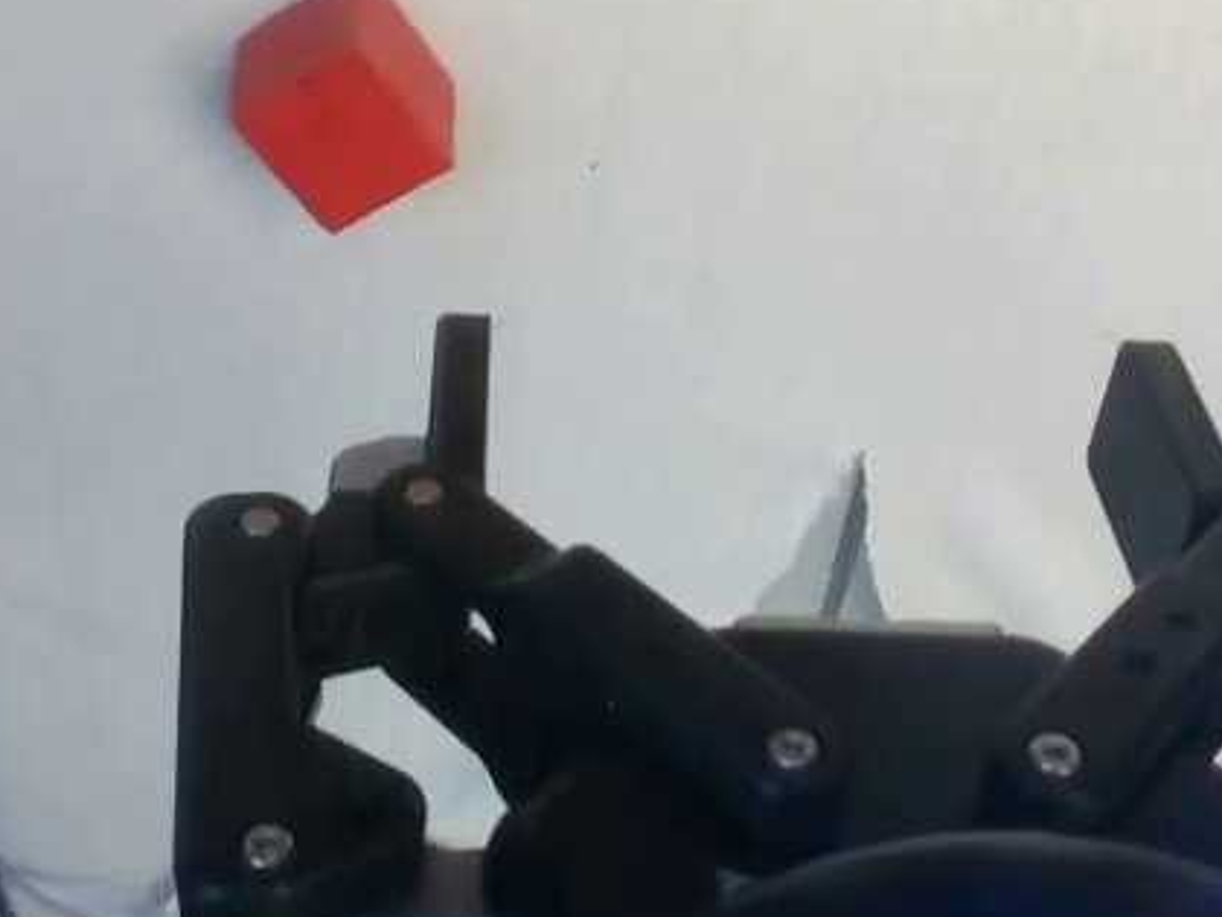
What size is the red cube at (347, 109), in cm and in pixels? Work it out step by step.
Actual size: about 6.7 cm
Edge pixels: (278, 14), (407, 191)
Size in the image = sqrt((407 - 278)^2 + (191 - 14)^2) = 219 px
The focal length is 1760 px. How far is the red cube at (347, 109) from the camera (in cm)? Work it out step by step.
Distance = focal length * actual size / size in the image = 1760 * 6.7 / 219 = 53.8 cm
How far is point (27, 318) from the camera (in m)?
0.637
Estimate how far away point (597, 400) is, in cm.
67.3
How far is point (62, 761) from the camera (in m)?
0.815
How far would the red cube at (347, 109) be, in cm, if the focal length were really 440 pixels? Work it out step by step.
Distance = focal length * actual size / size in the image = 440 * 6.7 / 219 = 13.5 cm
